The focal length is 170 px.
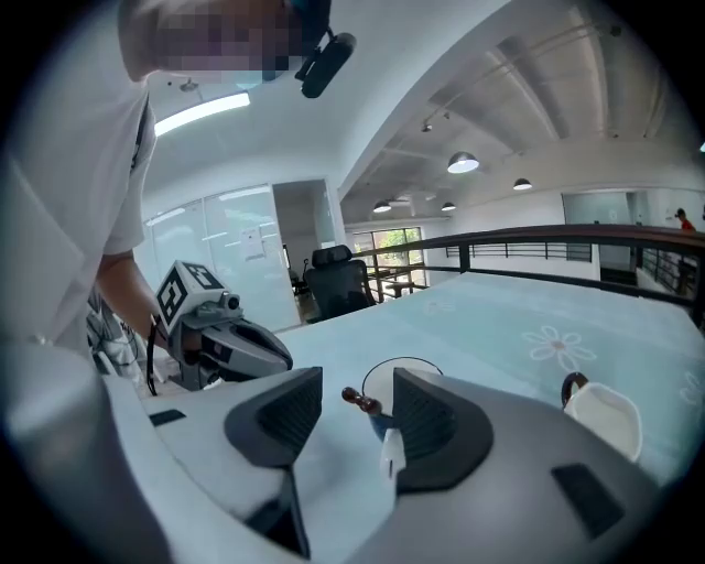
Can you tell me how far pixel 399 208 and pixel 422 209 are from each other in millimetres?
803

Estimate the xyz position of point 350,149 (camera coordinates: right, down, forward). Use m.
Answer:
(-0.067, -1.902, 1.964)

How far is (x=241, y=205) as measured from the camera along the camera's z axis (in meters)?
2.181

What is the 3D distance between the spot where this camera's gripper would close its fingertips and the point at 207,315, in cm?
17.4

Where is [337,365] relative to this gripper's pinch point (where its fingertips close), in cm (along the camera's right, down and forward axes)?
(-3.0, 11.6, 21.7)

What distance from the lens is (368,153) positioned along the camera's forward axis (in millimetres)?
1715

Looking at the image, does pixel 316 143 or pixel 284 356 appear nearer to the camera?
pixel 284 356

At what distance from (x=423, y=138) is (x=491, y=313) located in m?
4.371

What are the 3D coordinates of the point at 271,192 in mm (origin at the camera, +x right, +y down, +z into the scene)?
(-1355, -1481, 2311)

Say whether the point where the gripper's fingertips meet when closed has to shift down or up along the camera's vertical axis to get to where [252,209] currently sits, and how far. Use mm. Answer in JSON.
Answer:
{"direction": "up", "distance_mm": 1226}

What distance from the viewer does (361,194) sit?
15.973ft

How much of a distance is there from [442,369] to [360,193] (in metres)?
5.502

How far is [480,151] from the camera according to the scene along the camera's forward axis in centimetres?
311.8

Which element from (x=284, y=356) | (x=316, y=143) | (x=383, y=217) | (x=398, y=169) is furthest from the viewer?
(x=383, y=217)

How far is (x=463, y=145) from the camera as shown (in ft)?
9.891

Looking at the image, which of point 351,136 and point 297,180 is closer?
point 351,136

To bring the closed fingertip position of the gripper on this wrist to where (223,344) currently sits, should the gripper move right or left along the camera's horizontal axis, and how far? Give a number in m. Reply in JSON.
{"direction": "left", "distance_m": 0.133}

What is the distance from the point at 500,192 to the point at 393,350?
21.135 feet

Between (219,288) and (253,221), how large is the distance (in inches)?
106.32

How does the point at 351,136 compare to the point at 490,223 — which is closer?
the point at 351,136

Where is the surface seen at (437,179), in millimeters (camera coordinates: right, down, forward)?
(2690, -3441, 4581)

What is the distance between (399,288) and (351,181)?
218.2cm

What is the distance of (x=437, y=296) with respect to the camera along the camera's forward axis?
1.943 ft

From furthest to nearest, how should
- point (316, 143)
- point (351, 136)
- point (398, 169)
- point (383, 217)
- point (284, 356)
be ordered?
point (383, 217)
point (398, 169)
point (316, 143)
point (351, 136)
point (284, 356)

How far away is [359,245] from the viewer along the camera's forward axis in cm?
557.5

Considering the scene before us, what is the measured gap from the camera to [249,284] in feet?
7.768

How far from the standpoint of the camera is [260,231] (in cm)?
233.9
